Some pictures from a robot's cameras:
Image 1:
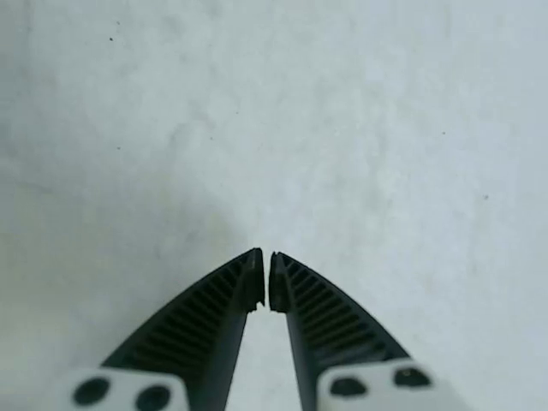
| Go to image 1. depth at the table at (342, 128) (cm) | 15.1 |
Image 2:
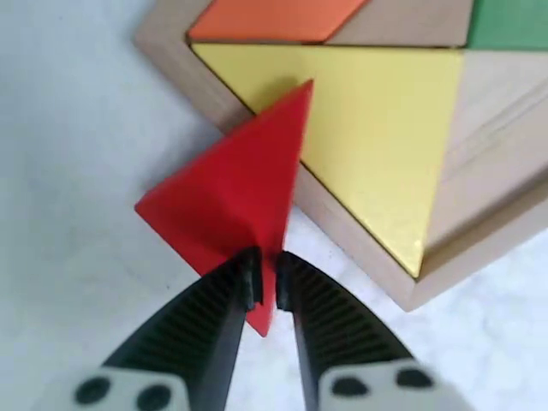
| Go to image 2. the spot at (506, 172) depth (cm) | 12.1 |
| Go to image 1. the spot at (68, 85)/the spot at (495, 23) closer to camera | spot at (68, 85) |
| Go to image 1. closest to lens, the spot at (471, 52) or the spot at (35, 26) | spot at (35, 26) |
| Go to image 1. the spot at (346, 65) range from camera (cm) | 15.2 |
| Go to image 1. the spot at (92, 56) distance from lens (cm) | 13.4 |
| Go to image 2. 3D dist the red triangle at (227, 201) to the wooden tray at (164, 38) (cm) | 5.1 |
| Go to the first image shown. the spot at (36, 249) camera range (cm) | 13.1 |
